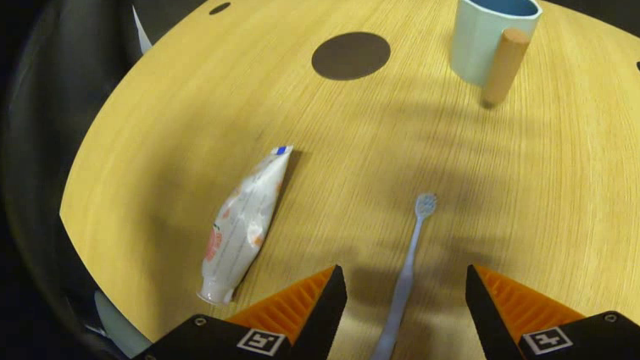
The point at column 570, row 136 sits 7 in from the camera.
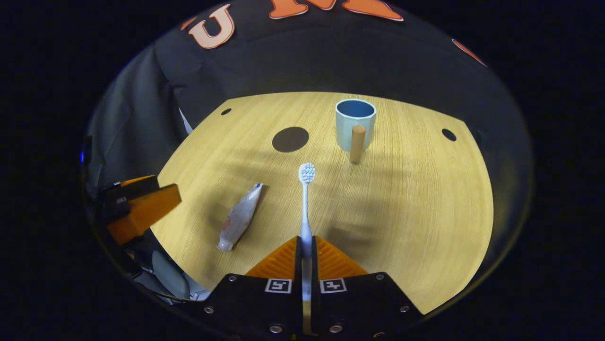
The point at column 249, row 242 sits 9 in from the camera.
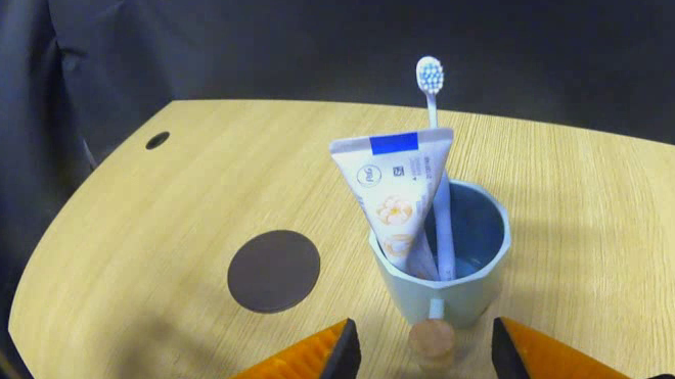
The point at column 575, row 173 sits 11 in from the camera.
